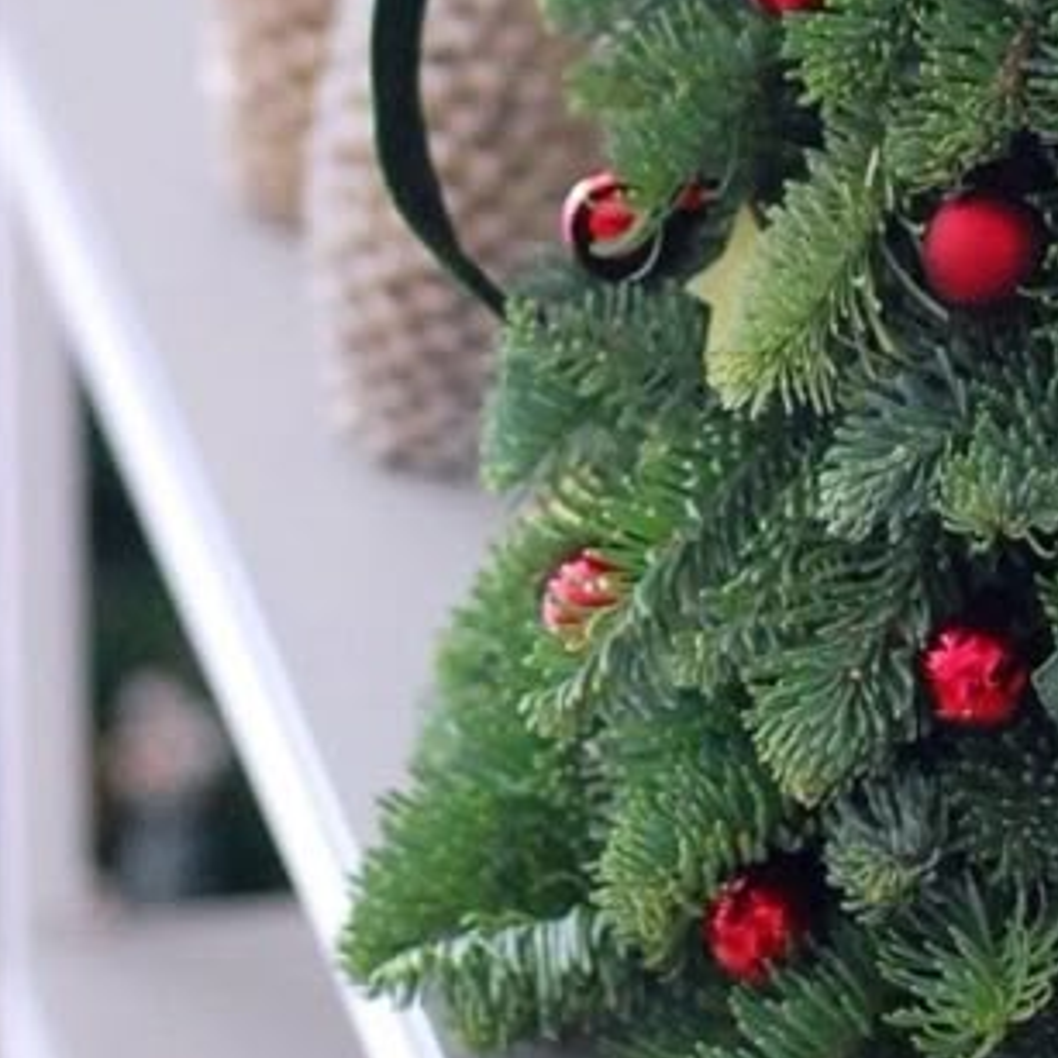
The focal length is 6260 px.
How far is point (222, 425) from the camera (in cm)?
143.4
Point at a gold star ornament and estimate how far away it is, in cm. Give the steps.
Position in the image: (728, 291)
Endpoints: (711, 391), (749, 208)
Size in the image = √((749 − 711)² + (391 − 208)²) = 187 px
True size ≈ 3.3 cm
Depth = focal length × true size ÷ size in the image = 6260 × 3.3 ÷ 187 = 110.5 cm
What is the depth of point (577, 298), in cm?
117.2
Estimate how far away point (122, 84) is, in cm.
163.2
